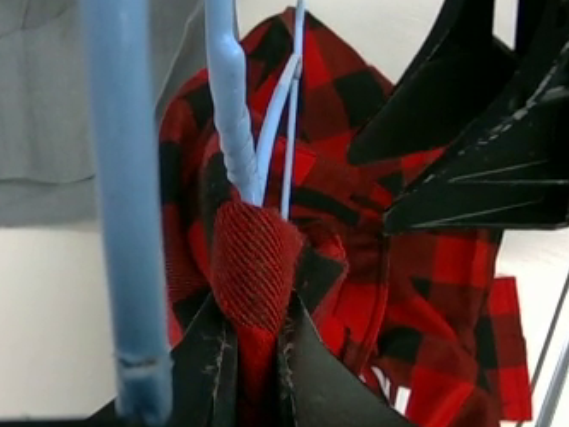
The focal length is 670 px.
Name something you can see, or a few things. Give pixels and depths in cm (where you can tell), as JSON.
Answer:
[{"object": "shirt", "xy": [255, 257], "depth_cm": 11.6}, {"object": "light-blue wire hanger", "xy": [221, 31]}]

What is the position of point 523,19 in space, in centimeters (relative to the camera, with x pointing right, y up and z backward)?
(10.6, 8.7, -30.3)

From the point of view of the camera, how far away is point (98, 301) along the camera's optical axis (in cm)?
48.0

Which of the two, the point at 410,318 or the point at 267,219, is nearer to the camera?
the point at 267,219

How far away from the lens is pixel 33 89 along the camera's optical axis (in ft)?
1.650

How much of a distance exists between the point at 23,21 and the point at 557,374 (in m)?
0.487

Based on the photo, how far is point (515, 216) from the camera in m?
0.303

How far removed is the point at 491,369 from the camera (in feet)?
1.567

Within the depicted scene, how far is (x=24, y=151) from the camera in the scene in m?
0.488

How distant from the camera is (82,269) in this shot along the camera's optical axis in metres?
0.486

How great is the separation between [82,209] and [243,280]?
39.9 centimetres

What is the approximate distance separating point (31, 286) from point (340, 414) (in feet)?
1.457

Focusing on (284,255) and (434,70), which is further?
(434,70)

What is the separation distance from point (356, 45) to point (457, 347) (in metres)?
0.254

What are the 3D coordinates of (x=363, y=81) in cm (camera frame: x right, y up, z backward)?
(5.7, 9.7, -49.4)

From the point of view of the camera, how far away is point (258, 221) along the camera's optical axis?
11.8 cm

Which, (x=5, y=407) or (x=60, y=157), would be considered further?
(x=60, y=157)

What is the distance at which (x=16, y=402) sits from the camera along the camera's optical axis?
45.9 cm
